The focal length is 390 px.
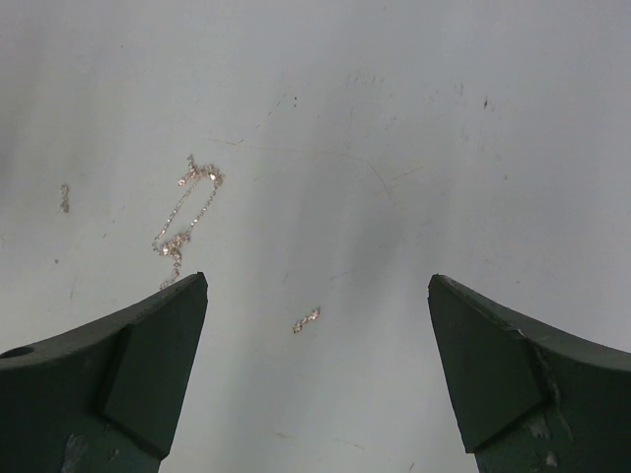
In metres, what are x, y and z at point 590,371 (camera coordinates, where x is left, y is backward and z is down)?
(-0.043, -0.060, 0.021)

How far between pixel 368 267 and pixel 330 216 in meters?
0.05

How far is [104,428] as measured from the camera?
8.0 centimetres

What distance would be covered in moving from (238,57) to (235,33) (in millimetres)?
23

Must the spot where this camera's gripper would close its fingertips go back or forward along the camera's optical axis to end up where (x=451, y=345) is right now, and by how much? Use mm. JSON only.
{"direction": "back", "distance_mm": 25}

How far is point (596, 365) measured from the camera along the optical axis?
6.3 cm

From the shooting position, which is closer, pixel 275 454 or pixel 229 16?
pixel 275 454

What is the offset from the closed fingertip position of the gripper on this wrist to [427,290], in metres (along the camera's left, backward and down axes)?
(-0.084, -0.147, 0.022)

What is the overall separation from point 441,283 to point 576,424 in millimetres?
74

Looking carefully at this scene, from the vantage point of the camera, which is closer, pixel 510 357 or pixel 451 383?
pixel 510 357

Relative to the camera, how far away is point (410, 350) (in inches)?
11.66

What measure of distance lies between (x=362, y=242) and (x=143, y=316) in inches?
8.88

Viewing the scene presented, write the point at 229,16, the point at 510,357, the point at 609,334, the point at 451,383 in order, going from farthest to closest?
the point at 229,16 → the point at 609,334 → the point at 451,383 → the point at 510,357

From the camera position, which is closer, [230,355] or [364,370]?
[364,370]

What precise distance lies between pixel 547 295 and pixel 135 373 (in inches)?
11.14

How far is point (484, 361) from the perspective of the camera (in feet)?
0.33

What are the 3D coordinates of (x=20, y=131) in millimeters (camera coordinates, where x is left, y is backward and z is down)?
(303, -385, -109)

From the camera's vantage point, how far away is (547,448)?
0.241 ft

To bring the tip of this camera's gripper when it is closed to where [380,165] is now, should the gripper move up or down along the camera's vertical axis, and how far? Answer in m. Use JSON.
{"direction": "up", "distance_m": 0.077}

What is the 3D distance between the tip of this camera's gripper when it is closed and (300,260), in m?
0.17

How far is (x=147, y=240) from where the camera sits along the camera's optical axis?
347mm

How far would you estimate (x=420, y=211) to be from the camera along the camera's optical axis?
0.993 ft

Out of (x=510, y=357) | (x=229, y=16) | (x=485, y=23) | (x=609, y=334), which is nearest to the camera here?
(x=510, y=357)

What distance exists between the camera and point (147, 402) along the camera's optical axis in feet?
0.33

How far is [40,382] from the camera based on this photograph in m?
0.06

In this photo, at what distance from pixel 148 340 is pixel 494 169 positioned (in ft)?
0.91

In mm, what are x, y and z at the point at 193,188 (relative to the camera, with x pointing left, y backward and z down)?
(112, -342, -45)
